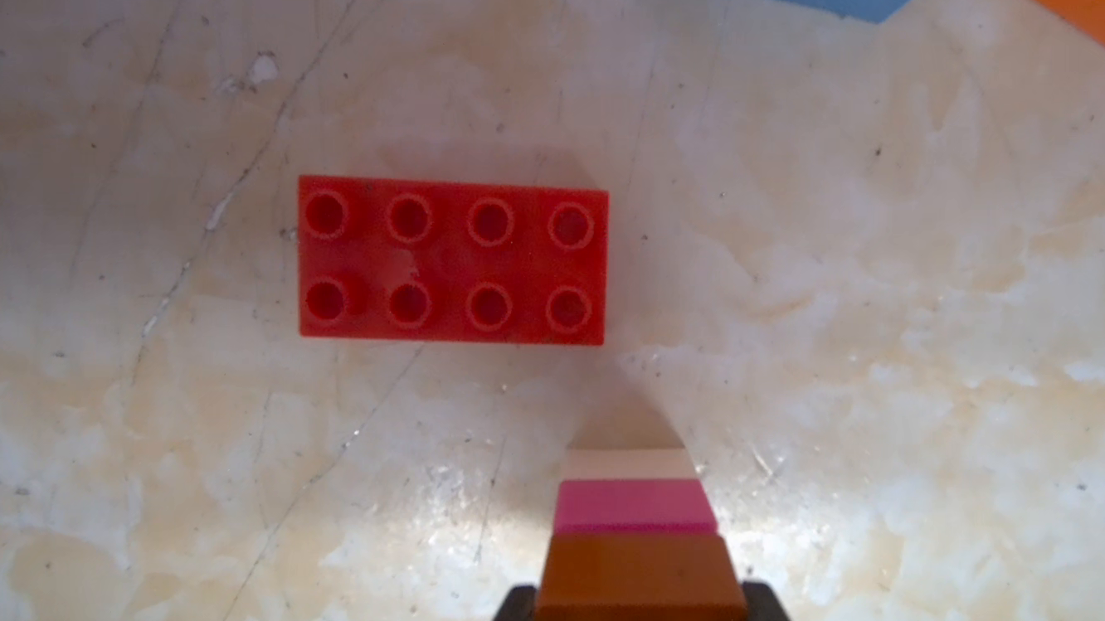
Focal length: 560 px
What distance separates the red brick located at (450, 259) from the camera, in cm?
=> ~11.6 centimetres
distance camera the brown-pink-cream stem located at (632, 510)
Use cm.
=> ~10.8 centimetres
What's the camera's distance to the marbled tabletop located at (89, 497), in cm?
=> ~13.4 centimetres
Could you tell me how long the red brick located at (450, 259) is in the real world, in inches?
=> ~2.5 inches
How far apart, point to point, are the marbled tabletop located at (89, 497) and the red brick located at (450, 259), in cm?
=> ~10.8 centimetres
